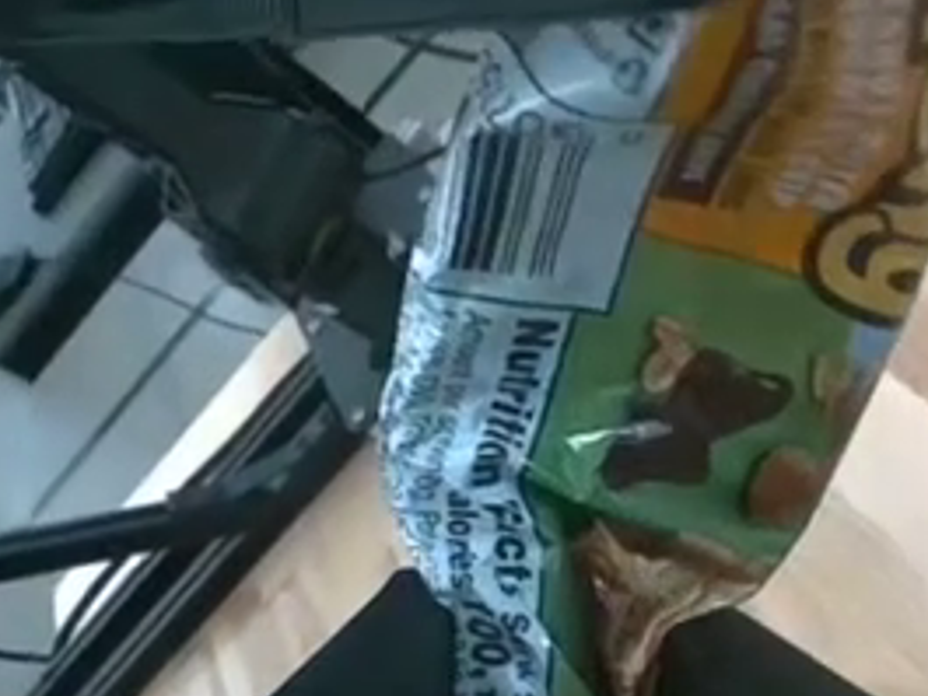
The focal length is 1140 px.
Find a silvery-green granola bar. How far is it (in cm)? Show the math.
Pixel: (572, 452)
Edge pixels: (403, 296), (833, 475)
Apparent span = √((833 − 403)² + (475 − 296)²) = 466 px
Real span ≈ 3.6 cm
Distance from the camera = focal length × real span / apparent span = 1140 × 3.6 / 466 = 8.8 cm
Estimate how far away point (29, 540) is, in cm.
61.7
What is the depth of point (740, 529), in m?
0.087
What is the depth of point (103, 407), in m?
3.135
